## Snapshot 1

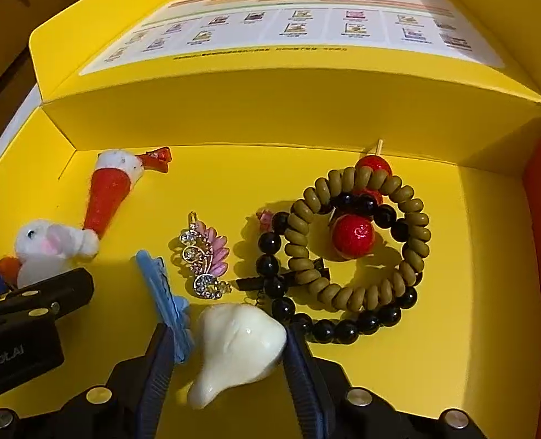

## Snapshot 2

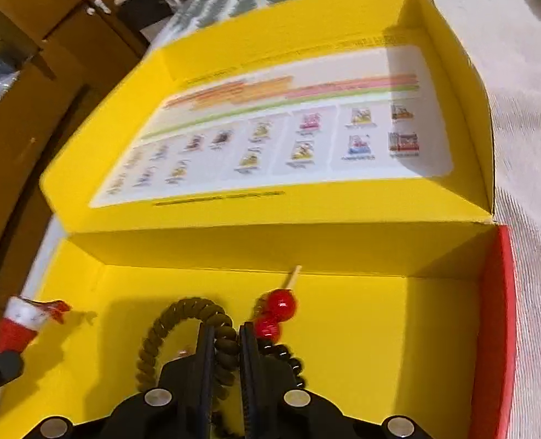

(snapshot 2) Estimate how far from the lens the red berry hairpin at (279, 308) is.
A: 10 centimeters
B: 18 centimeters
B
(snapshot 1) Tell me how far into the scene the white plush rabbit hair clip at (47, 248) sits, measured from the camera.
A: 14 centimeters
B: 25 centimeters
A
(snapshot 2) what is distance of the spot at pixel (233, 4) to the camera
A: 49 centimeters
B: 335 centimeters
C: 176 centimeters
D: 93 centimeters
A
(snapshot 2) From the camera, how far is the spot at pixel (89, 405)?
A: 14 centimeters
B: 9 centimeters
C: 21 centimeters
C
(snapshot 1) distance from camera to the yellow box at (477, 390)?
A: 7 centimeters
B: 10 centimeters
B
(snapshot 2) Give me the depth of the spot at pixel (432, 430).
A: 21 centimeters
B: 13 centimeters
B
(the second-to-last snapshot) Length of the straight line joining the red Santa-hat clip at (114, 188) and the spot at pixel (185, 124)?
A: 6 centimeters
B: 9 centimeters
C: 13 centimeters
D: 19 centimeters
A
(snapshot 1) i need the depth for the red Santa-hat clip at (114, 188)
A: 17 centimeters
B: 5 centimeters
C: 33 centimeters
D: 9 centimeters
A
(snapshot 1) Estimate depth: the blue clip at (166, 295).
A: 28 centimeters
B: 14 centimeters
B
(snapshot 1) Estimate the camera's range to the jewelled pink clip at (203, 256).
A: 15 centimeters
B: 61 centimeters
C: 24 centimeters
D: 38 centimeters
A
